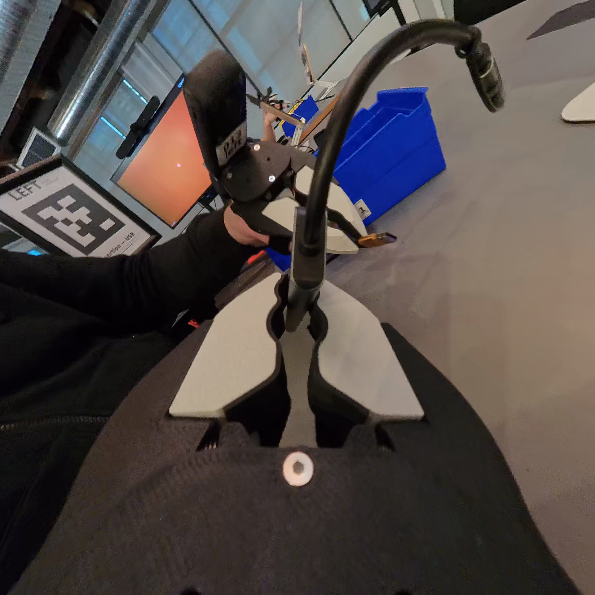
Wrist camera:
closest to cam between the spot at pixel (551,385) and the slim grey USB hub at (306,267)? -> the slim grey USB hub at (306,267)
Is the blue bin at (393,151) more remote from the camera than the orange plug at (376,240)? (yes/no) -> yes
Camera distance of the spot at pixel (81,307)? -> 368 millimeters
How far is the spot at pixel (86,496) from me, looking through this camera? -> 48 millimeters
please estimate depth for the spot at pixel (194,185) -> 3532 millimeters
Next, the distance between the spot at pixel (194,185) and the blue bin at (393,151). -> 3842 millimeters
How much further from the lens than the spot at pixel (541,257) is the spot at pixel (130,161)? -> 3136 millimeters
